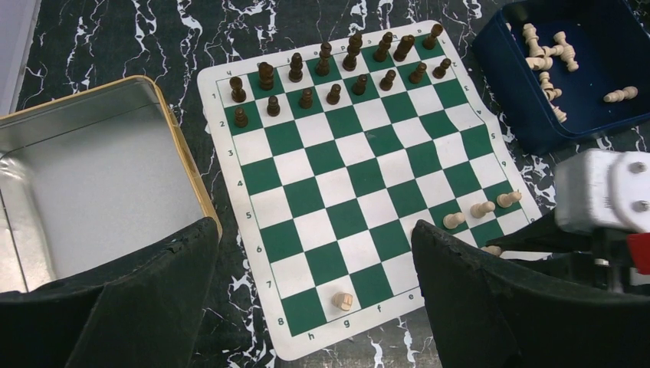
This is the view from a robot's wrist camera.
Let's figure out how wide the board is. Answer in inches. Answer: 13.0 inches
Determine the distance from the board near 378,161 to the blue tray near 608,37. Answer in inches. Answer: 14.9 inches
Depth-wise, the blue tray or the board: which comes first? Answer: the board
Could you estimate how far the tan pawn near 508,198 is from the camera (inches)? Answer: 14.6 inches
